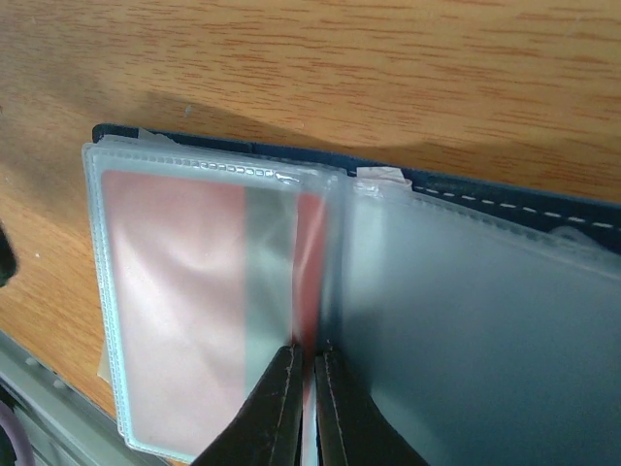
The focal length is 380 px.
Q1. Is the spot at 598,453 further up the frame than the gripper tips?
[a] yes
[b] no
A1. [b] no

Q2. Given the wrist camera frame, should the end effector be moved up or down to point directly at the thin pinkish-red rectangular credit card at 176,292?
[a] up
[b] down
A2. [a] up

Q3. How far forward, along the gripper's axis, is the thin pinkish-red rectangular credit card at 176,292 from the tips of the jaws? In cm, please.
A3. 1.0 cm

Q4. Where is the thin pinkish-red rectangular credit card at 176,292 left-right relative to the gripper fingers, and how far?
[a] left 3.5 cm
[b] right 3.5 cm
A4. [a] left 3.5 cm

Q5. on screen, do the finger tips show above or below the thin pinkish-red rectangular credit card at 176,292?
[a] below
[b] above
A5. [a] below

